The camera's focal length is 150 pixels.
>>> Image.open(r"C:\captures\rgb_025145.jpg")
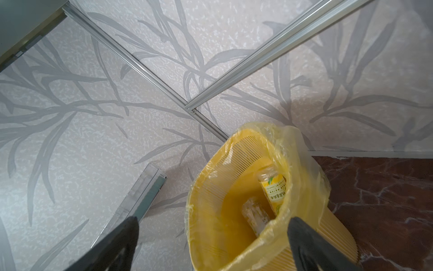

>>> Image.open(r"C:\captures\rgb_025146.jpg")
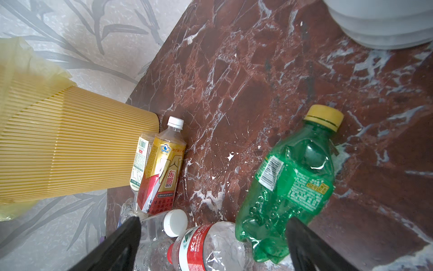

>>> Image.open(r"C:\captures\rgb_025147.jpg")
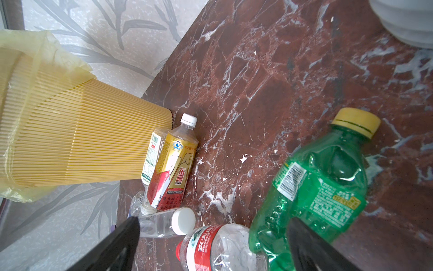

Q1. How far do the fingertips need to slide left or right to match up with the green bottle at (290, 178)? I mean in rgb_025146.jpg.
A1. Right by 0.083 metres

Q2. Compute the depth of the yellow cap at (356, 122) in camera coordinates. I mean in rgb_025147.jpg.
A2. Around 0.128 metres

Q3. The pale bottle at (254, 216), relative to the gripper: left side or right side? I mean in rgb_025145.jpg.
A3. Right

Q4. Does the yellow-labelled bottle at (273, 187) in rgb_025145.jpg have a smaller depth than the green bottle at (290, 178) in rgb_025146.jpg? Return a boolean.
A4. False

